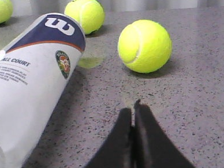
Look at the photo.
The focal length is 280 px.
The lateral offset of the can located at (11, 103) from the gripper fingertips is 8.3 cm left.
